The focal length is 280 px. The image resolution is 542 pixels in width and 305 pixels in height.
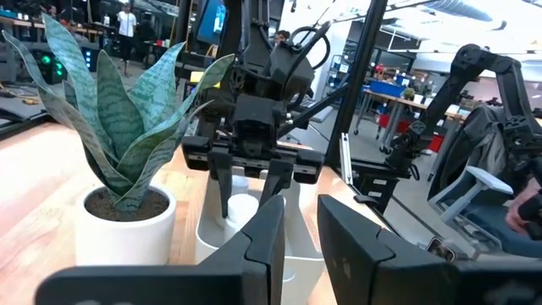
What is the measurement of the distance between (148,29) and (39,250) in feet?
15.235

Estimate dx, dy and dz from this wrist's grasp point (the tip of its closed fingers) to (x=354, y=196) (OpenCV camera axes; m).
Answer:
(0.175, 0.076, 0.517)

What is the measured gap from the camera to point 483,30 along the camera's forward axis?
466.2 cm

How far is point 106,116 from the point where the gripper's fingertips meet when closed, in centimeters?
21.2

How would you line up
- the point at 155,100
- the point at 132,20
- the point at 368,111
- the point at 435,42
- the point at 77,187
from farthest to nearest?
the point at 368,111 → the point at 435,42 → the point at 132,20 → the point at 77,187 → the point at 155,100

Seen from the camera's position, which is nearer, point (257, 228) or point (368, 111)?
point (257, 228)

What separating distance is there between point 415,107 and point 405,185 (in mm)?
2108

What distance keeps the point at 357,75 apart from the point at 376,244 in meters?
0.737

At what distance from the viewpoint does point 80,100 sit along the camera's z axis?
23.3 cm

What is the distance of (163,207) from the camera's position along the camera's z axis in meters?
0.301

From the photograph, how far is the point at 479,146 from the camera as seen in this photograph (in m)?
1.587

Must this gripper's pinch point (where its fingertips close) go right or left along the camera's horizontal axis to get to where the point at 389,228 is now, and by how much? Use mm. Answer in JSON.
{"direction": "right", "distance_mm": 217}

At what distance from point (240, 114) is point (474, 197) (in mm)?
1720

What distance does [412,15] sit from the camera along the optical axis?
4.879 metres

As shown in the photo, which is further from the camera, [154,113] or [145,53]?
[145,53]

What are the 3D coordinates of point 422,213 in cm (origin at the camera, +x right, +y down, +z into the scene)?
(154.0, 60.5, 281.7)

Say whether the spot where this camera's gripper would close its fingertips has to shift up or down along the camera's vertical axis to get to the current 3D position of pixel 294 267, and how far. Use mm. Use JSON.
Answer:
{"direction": "down", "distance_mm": 83}

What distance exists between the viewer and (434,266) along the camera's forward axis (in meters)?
0.040

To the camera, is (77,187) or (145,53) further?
(145,53)

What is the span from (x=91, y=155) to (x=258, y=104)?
182mm

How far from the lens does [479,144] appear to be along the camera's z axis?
1569 mm

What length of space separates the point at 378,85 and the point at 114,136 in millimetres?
5655

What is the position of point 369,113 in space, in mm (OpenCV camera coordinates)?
(2029, -891, 5762)

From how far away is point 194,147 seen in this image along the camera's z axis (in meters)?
0.353

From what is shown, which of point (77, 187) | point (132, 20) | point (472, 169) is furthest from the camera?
point (132, 20)

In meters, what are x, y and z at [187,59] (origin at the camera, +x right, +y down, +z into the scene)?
(-0.387, -0.432, 1.234)

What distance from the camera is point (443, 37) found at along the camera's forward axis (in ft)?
16.013
